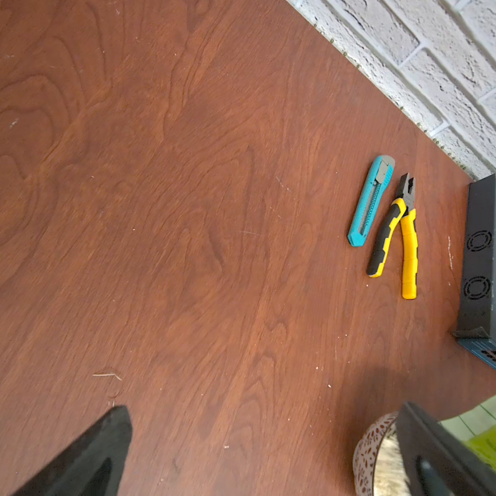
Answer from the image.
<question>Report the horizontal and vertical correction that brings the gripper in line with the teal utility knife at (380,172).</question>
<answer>Right: 16.0 centimeters, then up: 0.9 centimeters</answer>
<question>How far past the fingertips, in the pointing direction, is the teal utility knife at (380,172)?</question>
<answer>33.2 centimeters</answer>
